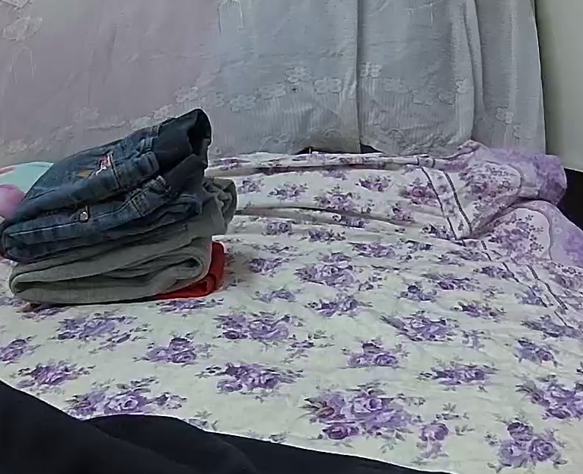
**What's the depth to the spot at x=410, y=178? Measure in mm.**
868mm

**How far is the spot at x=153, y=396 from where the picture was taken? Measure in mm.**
295mm

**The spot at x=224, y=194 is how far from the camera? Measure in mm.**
563mm

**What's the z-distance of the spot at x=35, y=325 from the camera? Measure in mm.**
427mm

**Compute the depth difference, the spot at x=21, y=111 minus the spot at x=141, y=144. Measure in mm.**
441mm

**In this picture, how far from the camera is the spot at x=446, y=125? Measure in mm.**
950mm

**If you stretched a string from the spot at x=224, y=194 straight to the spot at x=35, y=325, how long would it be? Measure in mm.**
264mm

